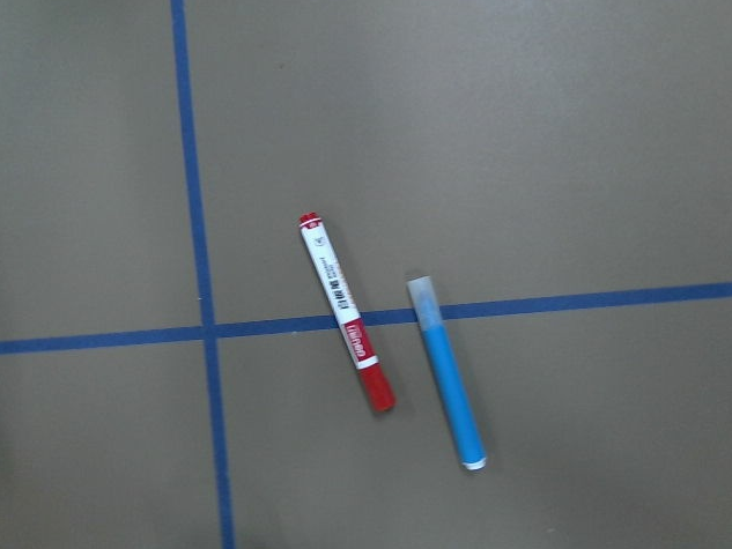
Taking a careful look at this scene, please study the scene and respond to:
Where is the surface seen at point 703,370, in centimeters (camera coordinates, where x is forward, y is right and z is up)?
(35.1, 22.2, -6.3)

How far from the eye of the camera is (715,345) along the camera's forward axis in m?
0.350

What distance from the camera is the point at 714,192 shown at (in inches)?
13.82

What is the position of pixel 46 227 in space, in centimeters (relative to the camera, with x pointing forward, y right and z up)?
(40.7, -24.4, 3.6)

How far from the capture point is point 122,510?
0.397 m

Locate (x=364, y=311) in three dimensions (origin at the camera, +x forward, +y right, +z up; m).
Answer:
(0.377, -0.001, -0.026)

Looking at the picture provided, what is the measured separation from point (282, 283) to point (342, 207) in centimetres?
7.0

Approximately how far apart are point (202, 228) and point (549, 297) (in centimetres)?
25.1

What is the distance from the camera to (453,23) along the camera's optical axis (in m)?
0.372

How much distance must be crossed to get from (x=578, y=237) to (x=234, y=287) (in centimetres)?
24.4

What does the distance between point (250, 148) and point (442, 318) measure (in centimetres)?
18.5

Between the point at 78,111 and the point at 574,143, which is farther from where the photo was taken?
the point at 78,111

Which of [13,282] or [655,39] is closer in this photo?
[655,39]

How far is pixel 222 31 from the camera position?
39.2cm

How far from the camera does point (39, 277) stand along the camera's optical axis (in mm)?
408

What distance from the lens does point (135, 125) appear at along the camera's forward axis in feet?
1.311

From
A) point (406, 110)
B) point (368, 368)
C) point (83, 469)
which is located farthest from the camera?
point (83, 469)

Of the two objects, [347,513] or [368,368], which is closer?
[368,368]

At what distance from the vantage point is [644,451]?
0.355m

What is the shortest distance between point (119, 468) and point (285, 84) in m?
0.309

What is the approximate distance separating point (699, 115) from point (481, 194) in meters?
0.151

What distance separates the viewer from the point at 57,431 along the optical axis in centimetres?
40.4

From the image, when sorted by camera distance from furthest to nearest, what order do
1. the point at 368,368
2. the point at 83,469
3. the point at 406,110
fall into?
the point at 83,469 → the point at 406,110 → the point at 368,368
